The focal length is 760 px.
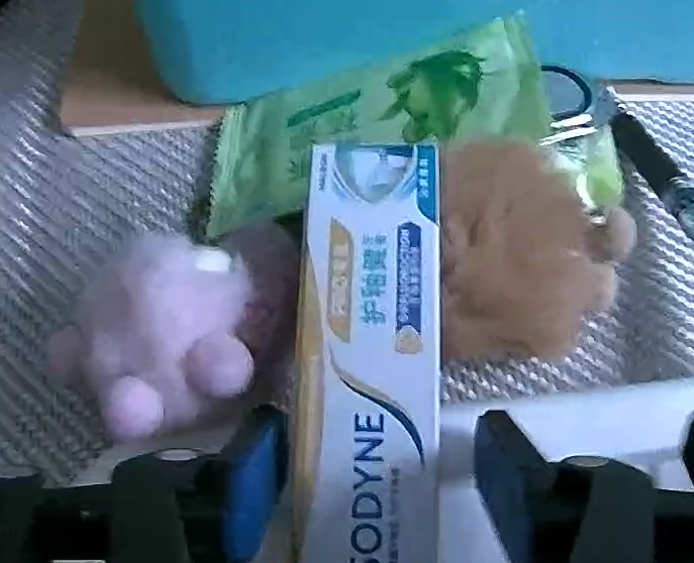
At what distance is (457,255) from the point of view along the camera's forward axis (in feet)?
0.561

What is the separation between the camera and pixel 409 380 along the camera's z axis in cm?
14.4

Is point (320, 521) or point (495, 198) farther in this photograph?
point (495, 198)

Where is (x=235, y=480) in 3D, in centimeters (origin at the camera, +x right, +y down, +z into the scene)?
(-1.5, 2.7, 10.1)

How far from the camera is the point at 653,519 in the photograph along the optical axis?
0.270ft

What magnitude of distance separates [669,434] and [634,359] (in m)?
0.033

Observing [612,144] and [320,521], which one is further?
[612,144]

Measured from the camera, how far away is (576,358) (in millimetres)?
197

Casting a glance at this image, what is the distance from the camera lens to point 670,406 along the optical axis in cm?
17.2

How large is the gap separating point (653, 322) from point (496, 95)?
0.079 meters

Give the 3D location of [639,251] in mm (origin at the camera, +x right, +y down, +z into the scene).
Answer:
(88, -8, 217)

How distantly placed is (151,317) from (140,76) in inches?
5.34

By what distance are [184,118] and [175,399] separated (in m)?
0.124

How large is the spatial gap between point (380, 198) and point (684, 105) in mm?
156

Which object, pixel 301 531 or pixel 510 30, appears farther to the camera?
pixel 510 30

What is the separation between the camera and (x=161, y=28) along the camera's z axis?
0.218 meters

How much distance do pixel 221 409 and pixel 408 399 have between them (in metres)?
0.042

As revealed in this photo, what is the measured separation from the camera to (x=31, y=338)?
206 mm

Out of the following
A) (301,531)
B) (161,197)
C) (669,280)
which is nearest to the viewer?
(301,531)

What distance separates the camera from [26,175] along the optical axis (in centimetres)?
23.9

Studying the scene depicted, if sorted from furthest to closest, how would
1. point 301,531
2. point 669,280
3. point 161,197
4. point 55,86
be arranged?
point 55,86 → point 161,197 → point 669,280 → point 301,531

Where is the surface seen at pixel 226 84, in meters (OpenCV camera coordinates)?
(-0.039, -0.064, 0.237)

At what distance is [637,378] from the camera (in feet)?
0.634
